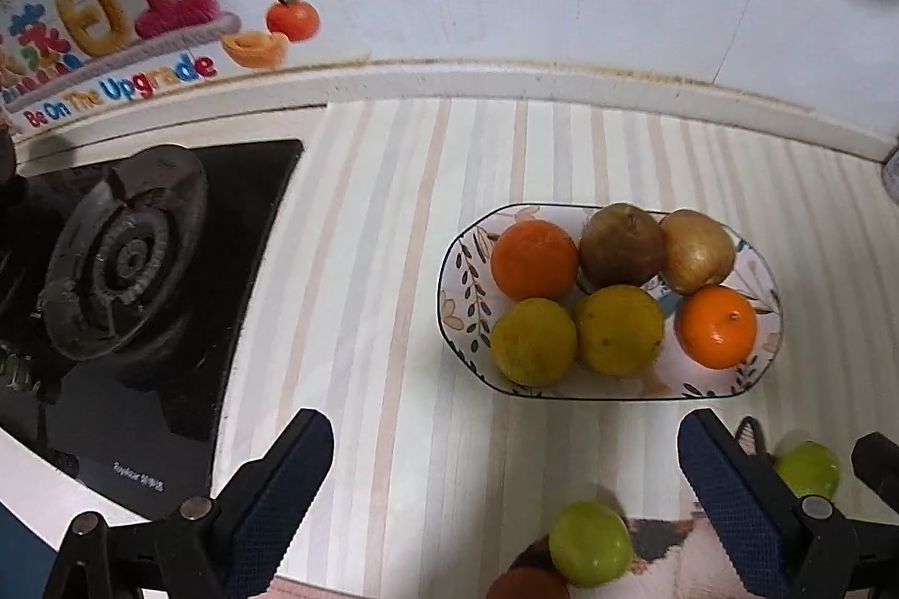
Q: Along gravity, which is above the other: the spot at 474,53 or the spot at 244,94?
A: The spot at 474,53
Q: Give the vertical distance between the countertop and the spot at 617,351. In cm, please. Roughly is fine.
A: Approx. 6 centimetres
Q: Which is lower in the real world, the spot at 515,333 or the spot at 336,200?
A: The spot at 336,200
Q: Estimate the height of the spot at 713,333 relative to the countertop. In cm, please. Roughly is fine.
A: Approx. 5 centimetres
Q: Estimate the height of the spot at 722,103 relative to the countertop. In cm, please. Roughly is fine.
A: Approx. 3 centimetres
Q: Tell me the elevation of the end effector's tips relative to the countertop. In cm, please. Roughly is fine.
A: Approx. 19 centimetres
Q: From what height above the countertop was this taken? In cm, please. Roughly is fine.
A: Approx. 33 centimetres
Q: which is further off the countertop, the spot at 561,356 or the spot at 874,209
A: The spot at 561,356
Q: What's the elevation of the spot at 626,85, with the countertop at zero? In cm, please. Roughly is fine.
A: Approx. 3 centimetres
